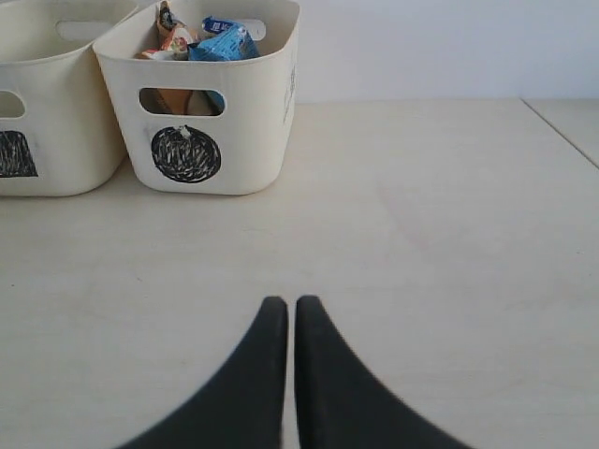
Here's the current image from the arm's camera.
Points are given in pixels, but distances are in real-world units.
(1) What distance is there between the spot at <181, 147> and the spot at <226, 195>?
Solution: approximately 7.2 cm
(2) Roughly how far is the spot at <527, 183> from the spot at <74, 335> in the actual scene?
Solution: approximately 45.2 cm
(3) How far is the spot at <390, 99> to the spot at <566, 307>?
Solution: approximately 40.2 cm
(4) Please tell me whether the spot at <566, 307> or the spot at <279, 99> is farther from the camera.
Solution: the spot at <279, 99>
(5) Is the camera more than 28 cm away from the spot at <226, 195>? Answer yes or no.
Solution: yes
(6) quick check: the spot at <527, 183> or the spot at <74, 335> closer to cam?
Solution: the spot at <74, 335>
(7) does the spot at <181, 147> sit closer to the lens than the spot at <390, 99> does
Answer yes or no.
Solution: yes
